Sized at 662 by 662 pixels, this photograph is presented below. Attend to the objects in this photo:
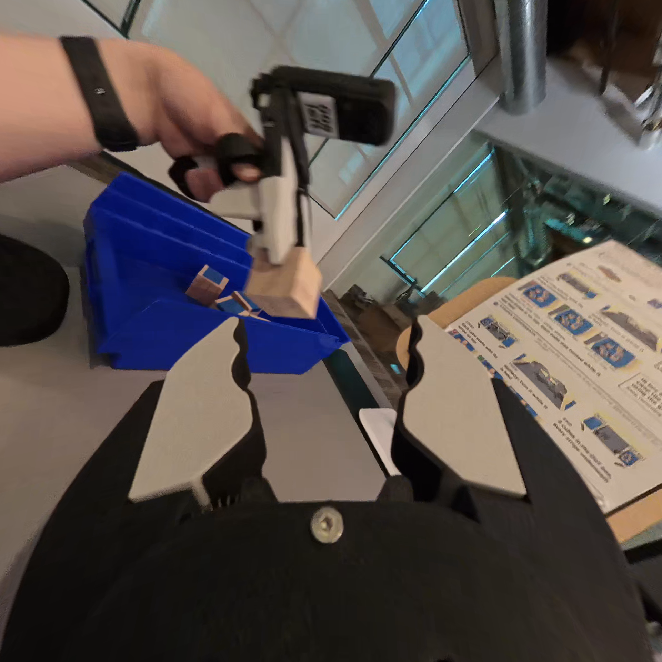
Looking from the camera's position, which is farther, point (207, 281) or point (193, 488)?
point (207, 281)

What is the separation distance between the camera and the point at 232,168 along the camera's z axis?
19.4 cm

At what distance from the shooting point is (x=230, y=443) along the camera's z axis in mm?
69

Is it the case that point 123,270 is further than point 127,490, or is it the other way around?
point 123,270

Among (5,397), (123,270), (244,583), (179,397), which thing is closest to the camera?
(244,583)

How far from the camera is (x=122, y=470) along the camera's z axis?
6.3 cm

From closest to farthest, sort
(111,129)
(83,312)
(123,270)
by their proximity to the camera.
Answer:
(111,129), (83,312), (123,270)

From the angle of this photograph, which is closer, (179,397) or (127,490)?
(127,490)

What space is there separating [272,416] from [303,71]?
345mm

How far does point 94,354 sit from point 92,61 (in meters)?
0.220

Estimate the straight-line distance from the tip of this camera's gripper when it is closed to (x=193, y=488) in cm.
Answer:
9.8

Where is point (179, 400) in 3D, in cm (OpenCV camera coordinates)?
(-4.4, 2.0, 8.1)

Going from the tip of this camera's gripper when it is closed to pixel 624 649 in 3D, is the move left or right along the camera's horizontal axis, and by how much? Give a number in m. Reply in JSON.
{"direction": "right", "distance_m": 0.044}

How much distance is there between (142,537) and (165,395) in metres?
0.039

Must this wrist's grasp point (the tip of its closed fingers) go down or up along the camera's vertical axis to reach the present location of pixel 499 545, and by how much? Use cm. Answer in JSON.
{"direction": "down", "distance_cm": 4.3}

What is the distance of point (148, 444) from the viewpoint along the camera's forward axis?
68 mm

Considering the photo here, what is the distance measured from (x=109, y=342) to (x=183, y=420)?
0.201 meters

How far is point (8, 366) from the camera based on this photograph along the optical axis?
0.202 m

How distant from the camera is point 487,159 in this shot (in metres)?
3.944

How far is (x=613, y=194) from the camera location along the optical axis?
87.91 inches

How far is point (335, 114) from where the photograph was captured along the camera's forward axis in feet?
0.764

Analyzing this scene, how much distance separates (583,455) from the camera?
0.330 metres

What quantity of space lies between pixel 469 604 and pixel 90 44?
1.091 feet

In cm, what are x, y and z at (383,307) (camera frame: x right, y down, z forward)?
(69.2, -30.8, 367.8)

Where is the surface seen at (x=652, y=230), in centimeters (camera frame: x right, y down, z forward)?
(304.2, -94.7, 262.5)

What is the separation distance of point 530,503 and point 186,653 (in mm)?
64

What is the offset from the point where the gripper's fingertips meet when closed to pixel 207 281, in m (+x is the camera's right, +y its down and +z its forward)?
(-0.172, -0.063, 0.243)
